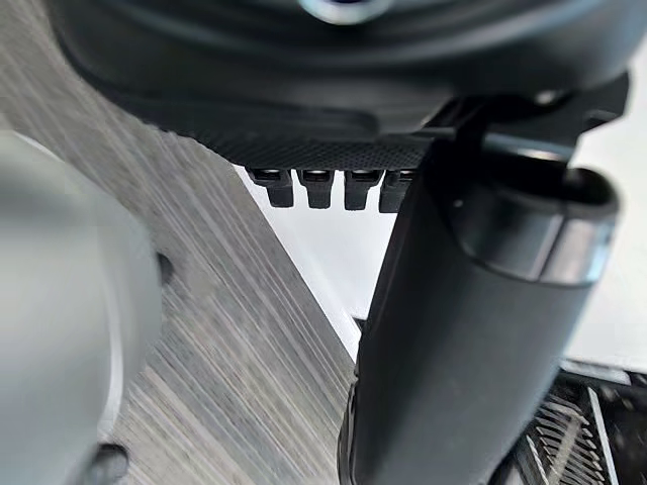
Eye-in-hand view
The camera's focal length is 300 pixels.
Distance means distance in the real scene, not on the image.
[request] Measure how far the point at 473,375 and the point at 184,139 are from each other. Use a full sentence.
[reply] The vector from the point at 473,375 to the point at 184,139 has a length of 25.4 inches.
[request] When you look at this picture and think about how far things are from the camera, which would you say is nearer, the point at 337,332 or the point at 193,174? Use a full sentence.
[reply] In the depth comparison of the point at 337,332 and the point at 193,174, the closer one is the point at 193,174.
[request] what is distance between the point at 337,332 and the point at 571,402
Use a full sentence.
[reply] A straight line from the point at 337,332 to the point at 571,402 would be 18.8 inches long.
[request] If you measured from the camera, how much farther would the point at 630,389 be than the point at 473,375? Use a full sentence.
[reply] The point at 630,389 sits deeper in the scene than the point at 473,375, by 10.3 inches.
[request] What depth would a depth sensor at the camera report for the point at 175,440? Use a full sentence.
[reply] The z-distance from the camera to the point at 175,440 is 21.7 inches.
